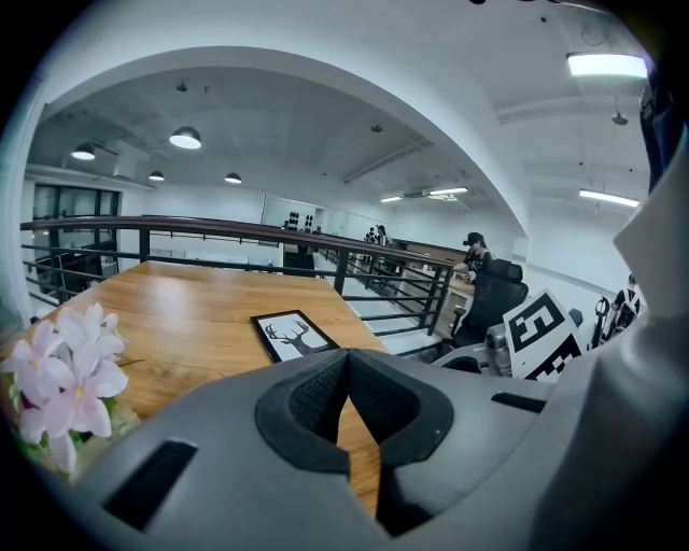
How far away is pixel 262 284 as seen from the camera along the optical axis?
65.4cm

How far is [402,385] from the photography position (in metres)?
0.062

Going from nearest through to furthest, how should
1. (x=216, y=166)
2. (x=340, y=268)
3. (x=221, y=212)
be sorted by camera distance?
1. (x=340, y=268)
2. (x=216, y=166)
3. (x=221, y=212)

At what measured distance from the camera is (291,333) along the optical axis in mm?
383

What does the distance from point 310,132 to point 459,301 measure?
447.3cm

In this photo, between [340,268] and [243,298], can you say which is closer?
[243,298]

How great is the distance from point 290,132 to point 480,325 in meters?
5.000

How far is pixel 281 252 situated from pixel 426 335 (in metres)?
4.436

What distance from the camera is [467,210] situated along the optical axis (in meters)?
4.285

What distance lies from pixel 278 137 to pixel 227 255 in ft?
12.808

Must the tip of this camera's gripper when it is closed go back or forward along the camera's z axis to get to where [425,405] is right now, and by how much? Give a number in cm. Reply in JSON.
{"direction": "back", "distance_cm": 6.3}

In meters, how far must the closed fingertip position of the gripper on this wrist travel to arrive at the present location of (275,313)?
0.406

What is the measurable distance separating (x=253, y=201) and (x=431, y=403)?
641.1cm

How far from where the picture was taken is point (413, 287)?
236.9 centimetres

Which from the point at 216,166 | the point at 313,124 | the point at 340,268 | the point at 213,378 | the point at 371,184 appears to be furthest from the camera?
the point at 371,184

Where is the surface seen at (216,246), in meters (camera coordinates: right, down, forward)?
(-4.383, -0.899, 4.638)

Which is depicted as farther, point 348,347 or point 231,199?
point 231,199

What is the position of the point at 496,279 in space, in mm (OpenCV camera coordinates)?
(1457, 58, 1228)

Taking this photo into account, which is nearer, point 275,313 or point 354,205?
point 275,313

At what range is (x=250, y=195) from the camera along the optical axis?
4.821 m

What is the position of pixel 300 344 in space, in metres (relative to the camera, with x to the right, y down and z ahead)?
(-0.104, 0.166, 0.350)

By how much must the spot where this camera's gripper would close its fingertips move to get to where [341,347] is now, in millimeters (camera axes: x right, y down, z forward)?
(-18, 134, 278)

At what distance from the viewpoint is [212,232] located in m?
0.721

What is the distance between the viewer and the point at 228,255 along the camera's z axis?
184.67 inches

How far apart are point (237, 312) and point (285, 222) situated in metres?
6.368

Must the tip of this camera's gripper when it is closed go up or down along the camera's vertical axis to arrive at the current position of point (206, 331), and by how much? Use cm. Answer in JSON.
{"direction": "down", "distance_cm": 8.5}

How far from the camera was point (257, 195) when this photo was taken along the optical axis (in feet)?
16.182
